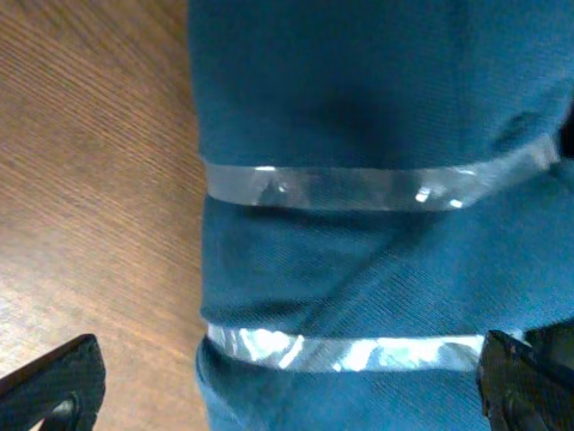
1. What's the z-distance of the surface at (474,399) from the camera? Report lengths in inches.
roughly 5.0 in
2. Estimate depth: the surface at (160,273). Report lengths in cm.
roughly 17.9 cm
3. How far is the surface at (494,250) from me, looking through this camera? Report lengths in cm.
roughly 11.3 cm
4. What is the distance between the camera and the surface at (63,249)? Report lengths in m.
roughly 0.173 m
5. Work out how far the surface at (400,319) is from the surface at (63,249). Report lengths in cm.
roughly 14.6 cm
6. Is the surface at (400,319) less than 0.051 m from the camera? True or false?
false
